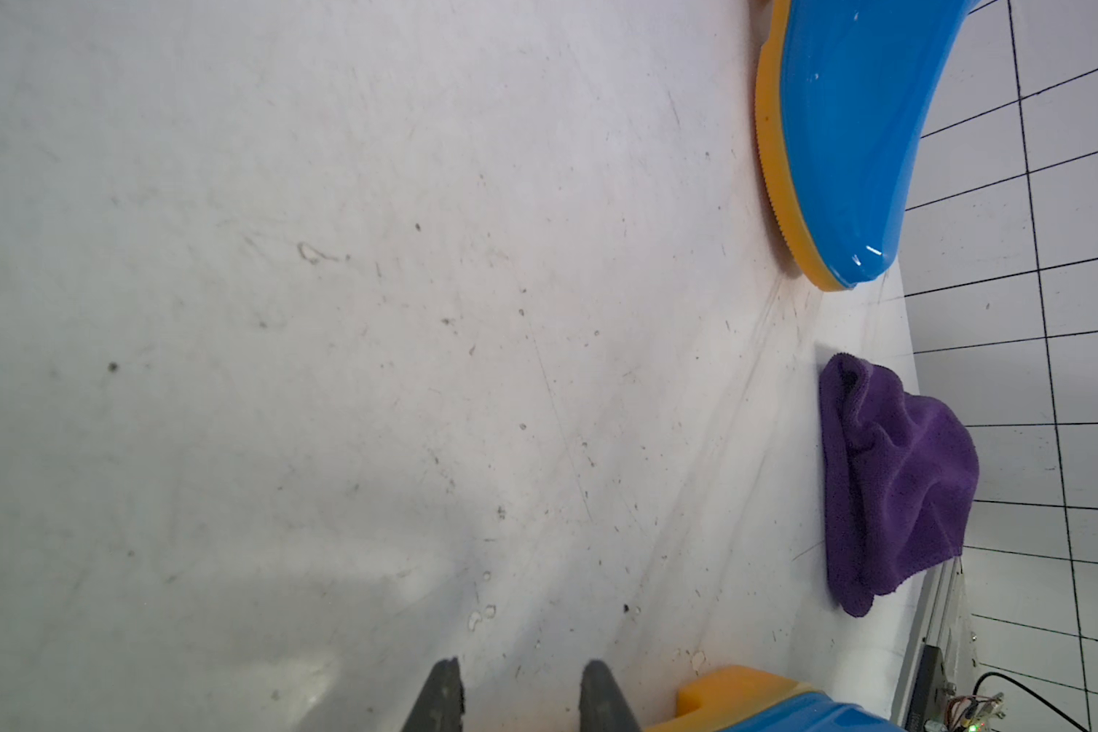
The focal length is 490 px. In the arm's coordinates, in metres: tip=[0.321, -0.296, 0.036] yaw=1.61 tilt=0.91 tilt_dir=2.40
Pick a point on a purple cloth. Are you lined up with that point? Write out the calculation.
Purple cloth: at (890, 480)
Going straight down, the gripper lands at: (450, 656)
Offset right in the picture ≈ 0.264 m
Offset up in the picture ≈ 0.033 m
Picture right, in the arm's axes = (cos(yaw), sin(yaw)) = (cos(1.61), sin(1.61)) = (-0.039, 0.999)
Picture up, in the arm's axes = (-sin(yaw), cos(yaw)) = (-0.999, -0.039)
Move = offset right × picture right + offset up × picture up = 0.264 × (-0.039, 0.999) + 0.033 × (-0.999, -0.039) = (-0.043, 0.262) m
New position = tip + move = (0.321, -0.296) + (-0.043, 0.262) = (0.278, -0.034) m
Length of the move = √((-0.043)² + 0.262²) = 0.266 m
Lined up (within 0.02 m)? 0.266 ≥ 0.02, so no
